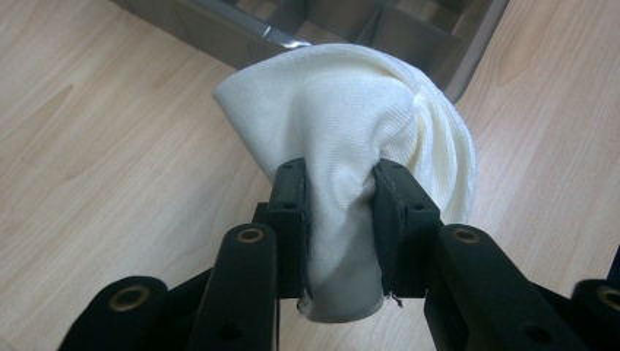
Prompt: Can you tell how far pixel <73, 266> is from the camera? I need it in cm.
Response: 20.9

Prompt: How far away from the viewer does the white cloth seen at <351, 138> sit? I need it in cm.
Response: 9.9

Prompt: For this image, determine the depth of pixel <391, 325>. I need it in cm.
Response: 20.3

